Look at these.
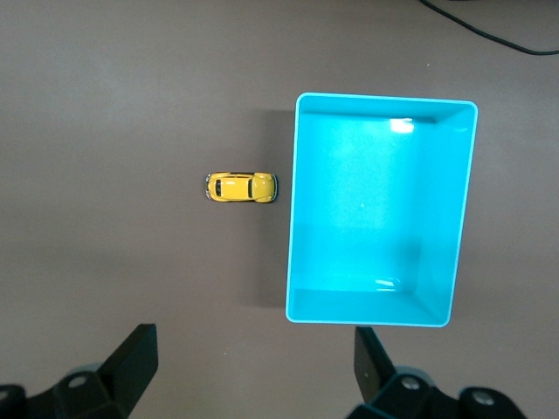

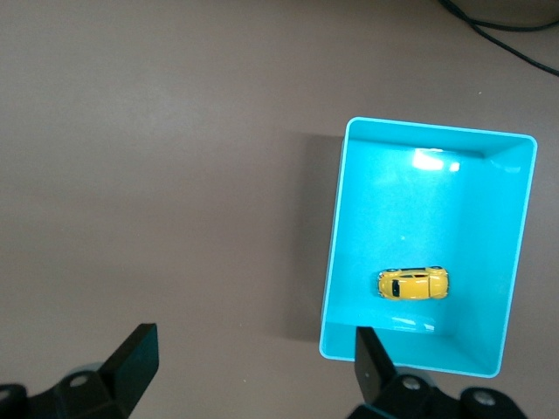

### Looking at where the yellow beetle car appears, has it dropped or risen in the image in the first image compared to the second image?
risen

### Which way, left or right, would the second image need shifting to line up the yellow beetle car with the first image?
left

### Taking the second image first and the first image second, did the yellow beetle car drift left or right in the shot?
left

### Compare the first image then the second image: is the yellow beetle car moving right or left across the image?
right

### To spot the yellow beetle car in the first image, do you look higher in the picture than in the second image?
yes

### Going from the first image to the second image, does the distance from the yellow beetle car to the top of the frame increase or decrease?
increase

